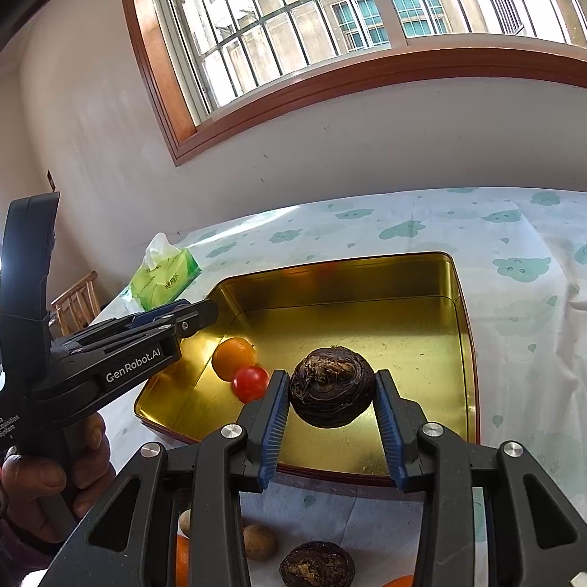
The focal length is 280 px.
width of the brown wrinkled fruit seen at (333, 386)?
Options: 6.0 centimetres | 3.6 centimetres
3.6 centimetres
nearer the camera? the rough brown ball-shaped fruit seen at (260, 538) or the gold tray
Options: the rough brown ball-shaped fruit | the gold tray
the rough brown ball-shaped fruit
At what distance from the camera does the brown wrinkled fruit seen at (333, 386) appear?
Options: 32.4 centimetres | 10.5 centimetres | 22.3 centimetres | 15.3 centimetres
10.5 centimetres
